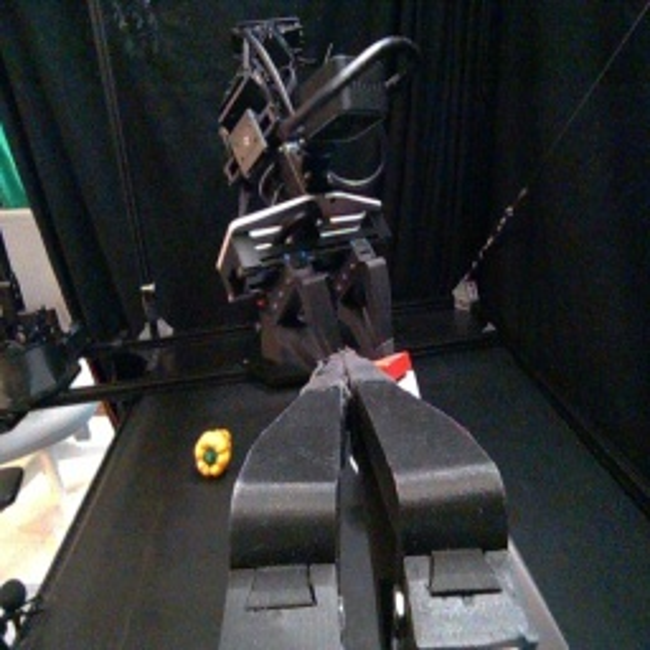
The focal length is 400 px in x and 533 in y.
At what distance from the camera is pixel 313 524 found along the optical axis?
70 mm

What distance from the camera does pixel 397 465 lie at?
78 millimetres

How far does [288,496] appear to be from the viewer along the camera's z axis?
0.238ft

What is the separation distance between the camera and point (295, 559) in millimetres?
70

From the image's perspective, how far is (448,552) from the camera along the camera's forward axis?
71 mm

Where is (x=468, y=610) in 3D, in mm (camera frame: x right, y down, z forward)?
(24, 35, 65)

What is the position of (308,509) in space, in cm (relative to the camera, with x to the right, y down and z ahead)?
(-0.3, 2.5, 7.1)

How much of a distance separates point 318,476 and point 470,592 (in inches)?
1.19

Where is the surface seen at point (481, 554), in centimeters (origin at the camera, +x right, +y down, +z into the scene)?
(2.8, 3.1, 7.1)

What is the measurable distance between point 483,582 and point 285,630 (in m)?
0.034

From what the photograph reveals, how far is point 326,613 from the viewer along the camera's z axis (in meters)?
0.066

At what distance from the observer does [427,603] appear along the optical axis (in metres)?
0.066

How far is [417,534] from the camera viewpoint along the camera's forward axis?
2.78 inches

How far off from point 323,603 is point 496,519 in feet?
0.106

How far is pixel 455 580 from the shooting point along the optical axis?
69mm
